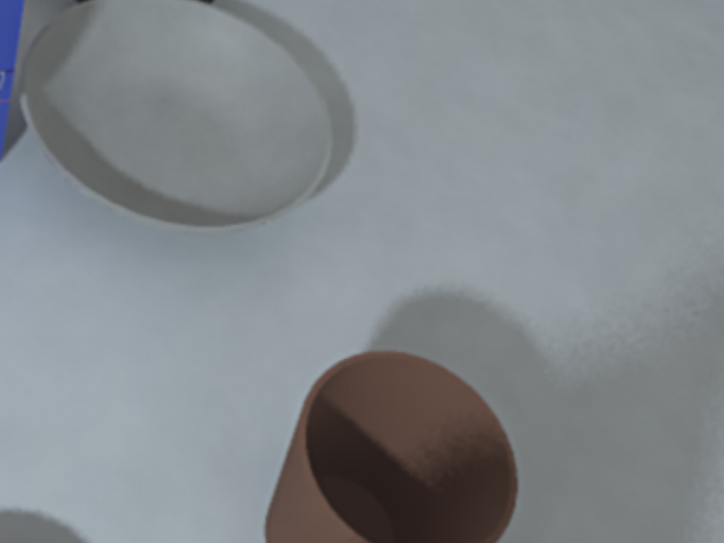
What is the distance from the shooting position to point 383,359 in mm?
439

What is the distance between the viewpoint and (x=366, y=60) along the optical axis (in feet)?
2.243

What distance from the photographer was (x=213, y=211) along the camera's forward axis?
0.558 m

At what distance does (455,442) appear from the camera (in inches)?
17.97

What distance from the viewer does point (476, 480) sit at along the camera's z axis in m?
0.446

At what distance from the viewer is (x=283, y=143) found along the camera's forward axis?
0.592 metres

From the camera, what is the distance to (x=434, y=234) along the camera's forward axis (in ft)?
2.022

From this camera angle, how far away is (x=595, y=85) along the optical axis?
2.476ft
